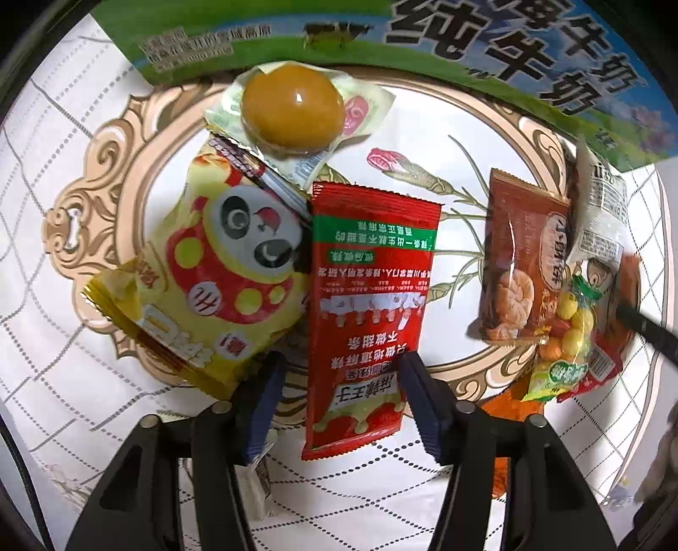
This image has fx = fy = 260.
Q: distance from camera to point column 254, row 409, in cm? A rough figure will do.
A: 7 centimetres
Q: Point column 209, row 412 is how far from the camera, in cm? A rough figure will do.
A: 6 centimetres
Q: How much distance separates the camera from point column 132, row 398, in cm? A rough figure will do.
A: 11 centimetres
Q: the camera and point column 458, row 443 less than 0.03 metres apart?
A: No
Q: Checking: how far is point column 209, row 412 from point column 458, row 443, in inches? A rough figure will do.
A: 3 inches
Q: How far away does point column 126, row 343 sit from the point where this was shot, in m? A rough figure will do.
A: 0.10 metres
